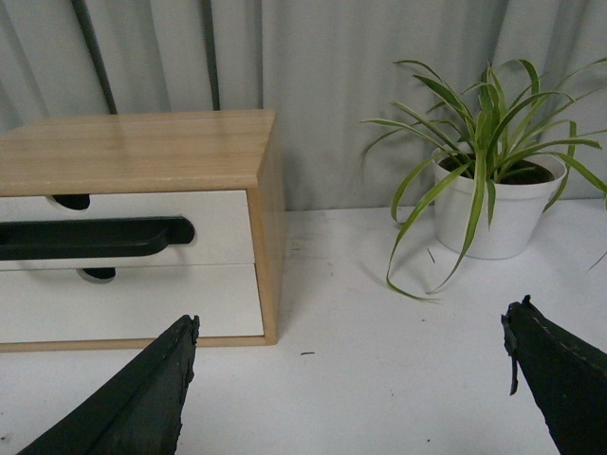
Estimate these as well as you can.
Test item: indicate whether the drawer @ x=213, y=242 is located left or right of the gripper.
A. left
B. right
A
How far must the jaws travel forward to reach the level of the drawer @ x=213, y=242?
A. 13.7 centimeters
B. 22.3 centimeters
B
